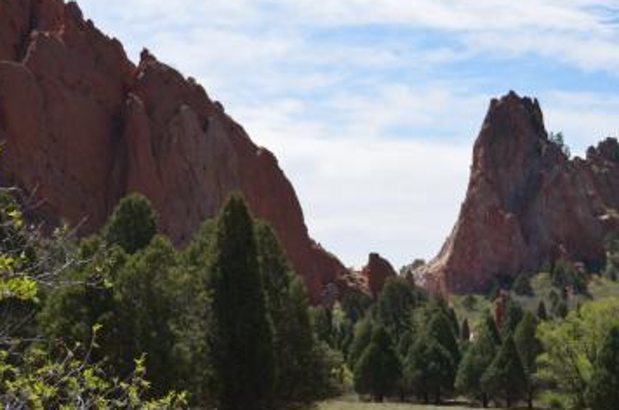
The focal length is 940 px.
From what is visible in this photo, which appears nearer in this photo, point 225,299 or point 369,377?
point 225,299

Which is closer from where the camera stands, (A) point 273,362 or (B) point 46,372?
(B) point 46,372

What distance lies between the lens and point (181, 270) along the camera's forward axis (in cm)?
3662

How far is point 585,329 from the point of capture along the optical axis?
65487mm

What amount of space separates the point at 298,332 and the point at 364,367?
1157 inches

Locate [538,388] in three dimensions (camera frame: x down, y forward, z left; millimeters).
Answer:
(14007, 73830, -17479)

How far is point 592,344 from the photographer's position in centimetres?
6511

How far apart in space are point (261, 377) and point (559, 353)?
36.8m

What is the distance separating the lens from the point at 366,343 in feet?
247

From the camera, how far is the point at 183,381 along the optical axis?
32.9m

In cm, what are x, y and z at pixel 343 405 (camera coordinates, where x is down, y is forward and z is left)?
(1333, 6376, -223)

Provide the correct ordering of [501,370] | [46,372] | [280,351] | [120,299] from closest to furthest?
[46,372]
[120,299]
[280,351]
[501,370]

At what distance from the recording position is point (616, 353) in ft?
189

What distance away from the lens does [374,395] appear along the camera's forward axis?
2792 inches

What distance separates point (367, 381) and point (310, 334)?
28.8 metres

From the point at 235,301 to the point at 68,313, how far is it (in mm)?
6937

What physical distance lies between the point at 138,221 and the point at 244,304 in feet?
31.0

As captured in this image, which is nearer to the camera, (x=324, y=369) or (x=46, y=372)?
(x=46, y=372)

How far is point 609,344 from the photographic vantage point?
188ft

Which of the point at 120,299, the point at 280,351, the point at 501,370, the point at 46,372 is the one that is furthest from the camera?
the point at 501,370

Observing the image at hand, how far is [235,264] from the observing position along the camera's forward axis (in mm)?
35291

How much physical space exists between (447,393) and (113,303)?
46.3 metres

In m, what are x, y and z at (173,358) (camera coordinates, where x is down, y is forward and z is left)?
(5.23, 32.39, 4.66)
